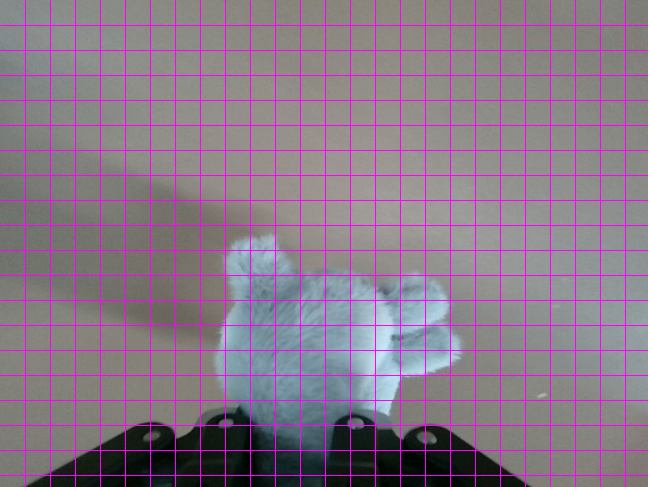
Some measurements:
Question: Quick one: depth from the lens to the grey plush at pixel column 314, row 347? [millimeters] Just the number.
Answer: 115

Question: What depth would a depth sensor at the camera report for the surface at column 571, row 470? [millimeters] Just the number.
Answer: 399

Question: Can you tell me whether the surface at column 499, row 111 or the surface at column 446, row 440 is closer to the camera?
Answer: surface at column 446, row 440

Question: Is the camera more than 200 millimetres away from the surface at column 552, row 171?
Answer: Yes.

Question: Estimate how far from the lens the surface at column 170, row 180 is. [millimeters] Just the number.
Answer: 263

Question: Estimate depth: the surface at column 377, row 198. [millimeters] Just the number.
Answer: 296

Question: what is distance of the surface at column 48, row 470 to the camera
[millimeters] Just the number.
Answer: 282

